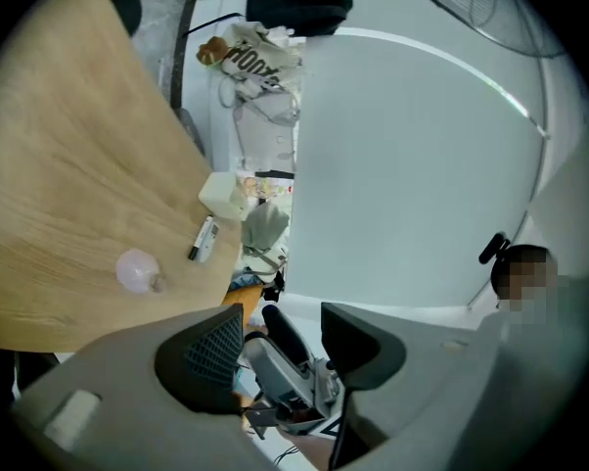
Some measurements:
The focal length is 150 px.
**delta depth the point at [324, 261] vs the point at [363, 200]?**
8.6 inches.

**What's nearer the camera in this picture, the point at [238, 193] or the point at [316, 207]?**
The point at [238, 193].

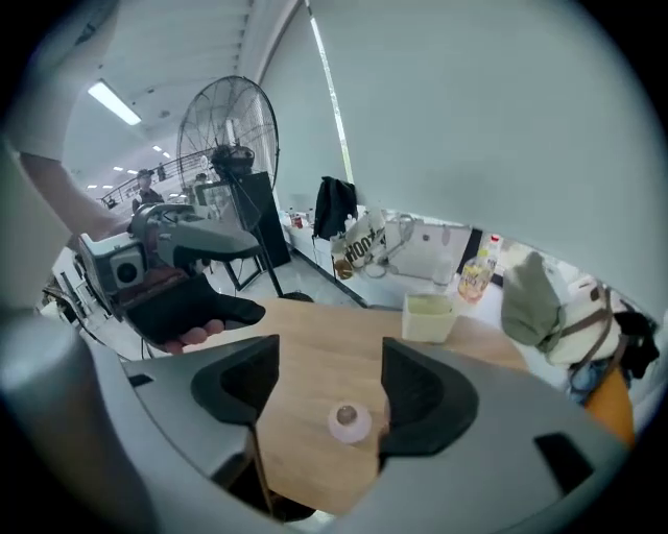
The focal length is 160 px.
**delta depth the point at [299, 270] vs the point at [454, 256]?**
46.6 inches.

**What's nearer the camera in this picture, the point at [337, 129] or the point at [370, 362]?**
The point at [370, 362].

